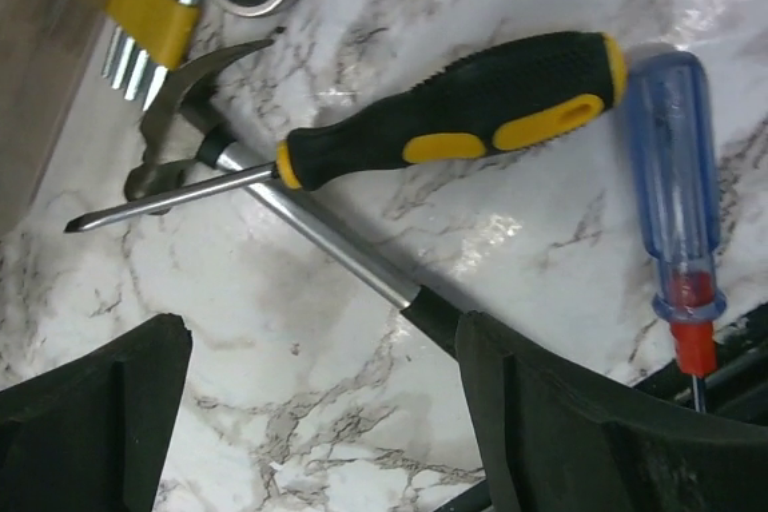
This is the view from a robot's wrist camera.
Side offset from my fingertips to the metal shaft @ <187, 194>? Measure in cm. No need to be exact. Answer in JSON. Count left as positive.
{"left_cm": 5}
Tell me the along-axis distance from the gripper's tips to the metal shaft @ <187, 194>. Measure in cm. No need to be exact. Answer in JSON.
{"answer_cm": 6}
Distance of the screwdriver @ <665, 111> from the gripper fingertips? Measure in cm. No need to be exact. Answer in JSON.
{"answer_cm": 11}
